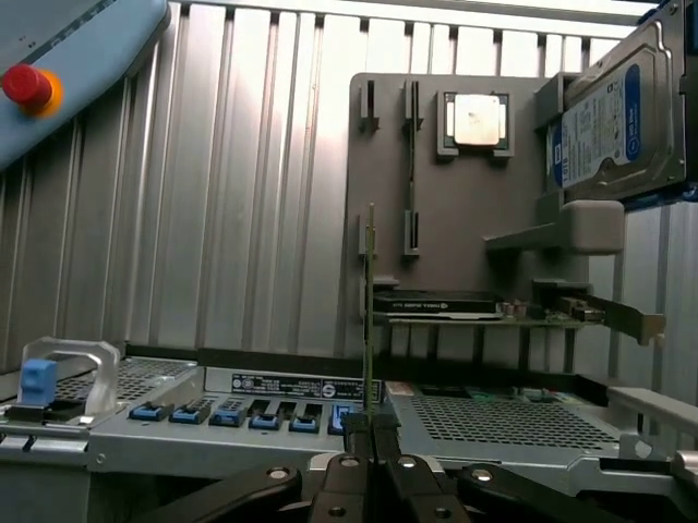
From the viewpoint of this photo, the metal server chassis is 20.0 centimetres away.
